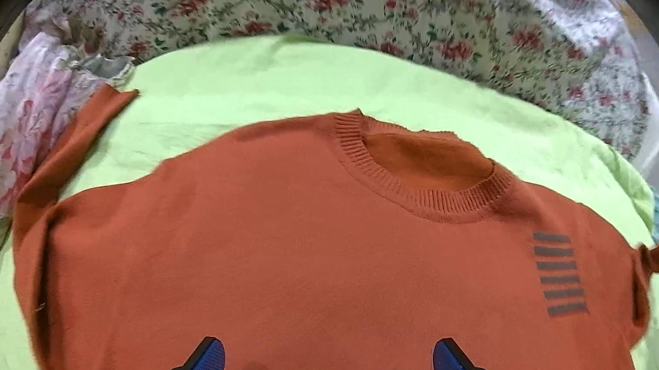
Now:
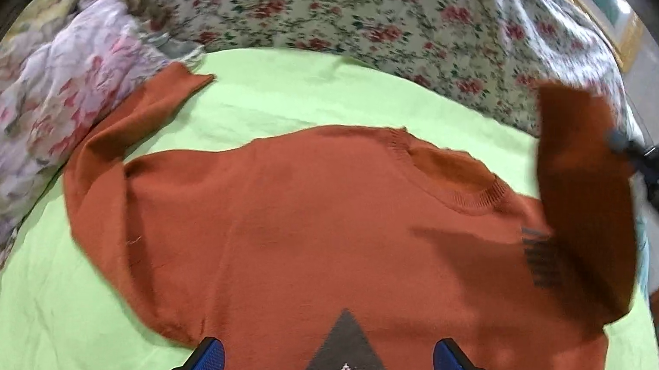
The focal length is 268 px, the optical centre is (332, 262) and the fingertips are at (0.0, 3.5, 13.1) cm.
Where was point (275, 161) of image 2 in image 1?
[185, 183]
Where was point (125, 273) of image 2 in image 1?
[35, 343]
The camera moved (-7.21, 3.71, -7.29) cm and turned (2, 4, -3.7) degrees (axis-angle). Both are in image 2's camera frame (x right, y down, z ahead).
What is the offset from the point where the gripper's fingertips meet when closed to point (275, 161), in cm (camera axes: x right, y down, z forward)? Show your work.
In image 1: (185, 183)
Lens distortion: too large to triangulate
Estimated depth ≈ 24.0 cm
Right of the camera ≈ -5.5 cm
Down from the camera ≈ -9.7 cm
From the fingertips = (right, down, depth) − fingertips = (-5.5, -9.7, 24.0) − (0.0, 3.5, 13.1) = (-5.5, -13.2, 10.9) cm
Between the fingers? no
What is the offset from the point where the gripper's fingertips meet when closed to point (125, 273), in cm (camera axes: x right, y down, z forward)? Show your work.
In image 1: (35, 343)
Lens distortion: too large to triangulate
Estimated depth ≈ 14.5 cm
Right of the camera ≈ -14.3 cm
Down from the camera ≈ 0.8 cm
From the fingertips = (right, down, depth) − fingertips = (-14.3, 0.8, 14.5) − (0.0, 3.5, 13.1) = (-14.3, -2.7, 1.4) cm
Between the fingers? no
